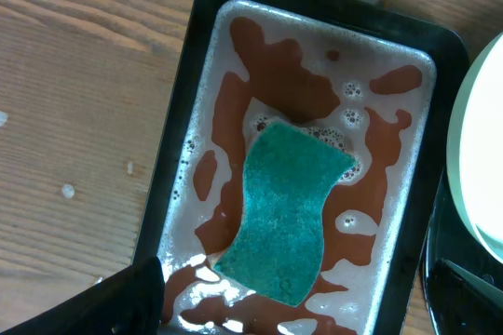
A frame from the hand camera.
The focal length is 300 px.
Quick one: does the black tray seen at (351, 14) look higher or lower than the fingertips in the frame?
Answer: higher
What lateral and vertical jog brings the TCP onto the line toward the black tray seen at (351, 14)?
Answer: right by 1.6 in, then up by 3.0 in
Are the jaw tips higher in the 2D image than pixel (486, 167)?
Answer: no
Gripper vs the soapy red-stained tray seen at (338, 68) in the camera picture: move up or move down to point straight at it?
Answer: up
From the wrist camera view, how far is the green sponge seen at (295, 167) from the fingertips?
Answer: 4.7 in
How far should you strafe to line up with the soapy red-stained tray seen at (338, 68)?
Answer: right by 1.3 in
